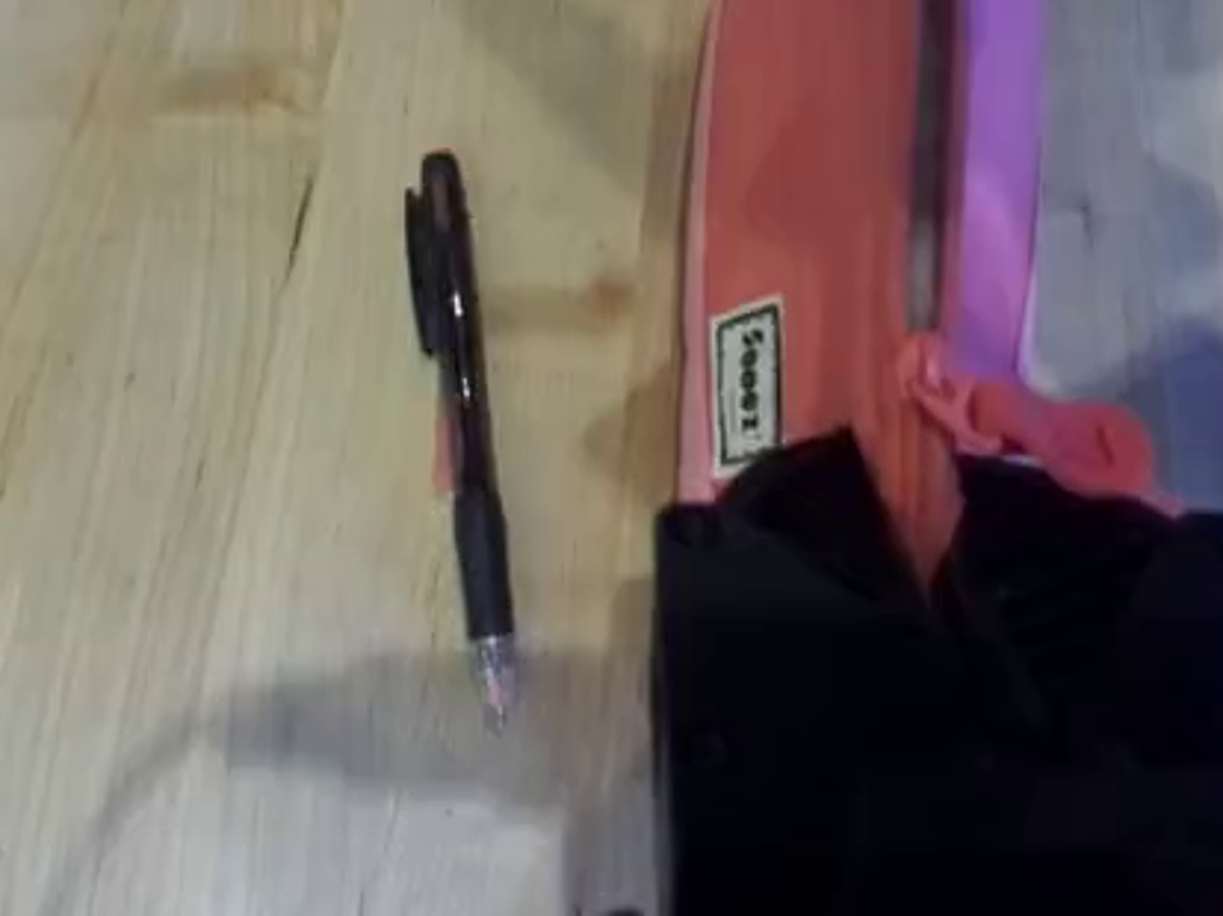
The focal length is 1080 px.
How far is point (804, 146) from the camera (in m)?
0.210
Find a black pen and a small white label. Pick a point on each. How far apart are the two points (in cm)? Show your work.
Black pen: at (444, 282), depth ≈ 27.4 cm
Small white label: at (745, 329), depth ≈ 21.2 cm
Difference across the image ≈ 7.2 cm
Depth difference = 27.4 - 21.2 = 6.2 cm
Total distance = sqrt(difference across the image^2 + depth difference^2) = sqrt(7.2^2 + 6.2^2) = 9.5 cm
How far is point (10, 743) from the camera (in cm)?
24.1
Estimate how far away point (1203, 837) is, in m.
0.102
